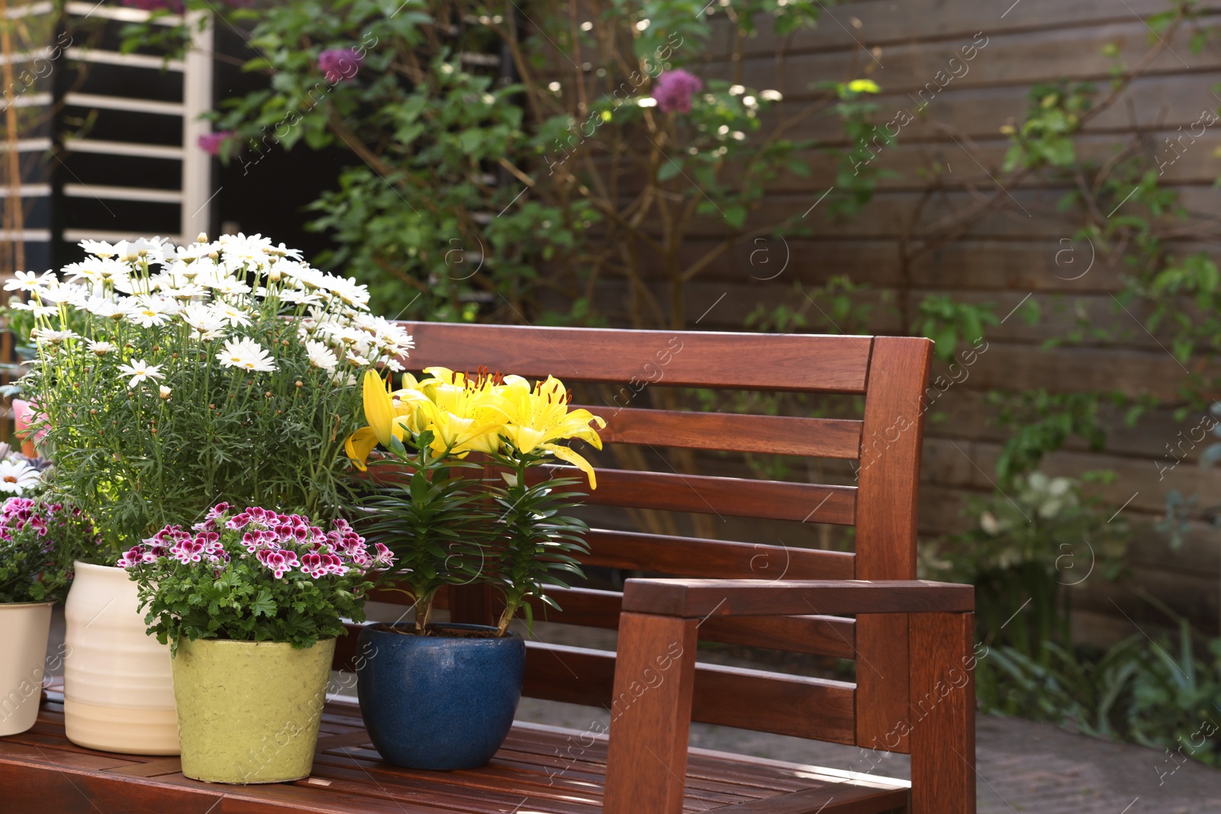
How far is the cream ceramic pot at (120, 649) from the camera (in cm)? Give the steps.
Endpoints: (122, 568), (122, 753)
True span ≈ 18.1 cm
Span in the image = 753 − 568 = 185 px
Focal length ≈ 3400 px
Distance = focal length × true span ÷ span in the image = 3400 × 18.1 ÷ 185 = 332.6 cm
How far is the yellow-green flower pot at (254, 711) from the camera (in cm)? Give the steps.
Endpoints: (172, 666), (332, 666)
True span ≈ 15.3 cm
Span in the image = 332 − 172 = 160 px
Distance = focal length × true span ÷ span in the image = 3400 × 15.3 ÷ 160 = 325.1 cm
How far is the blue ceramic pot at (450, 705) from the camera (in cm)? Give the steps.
Endpoints: (358, 693), (521, 693)
True span ≈ 15.9 cm
Span in the image = 521 − 358 = 163 px
Distance = focal length × true span ÷ span in the image = 3400 × 15.9 ÷ 163 = 331.7 cm
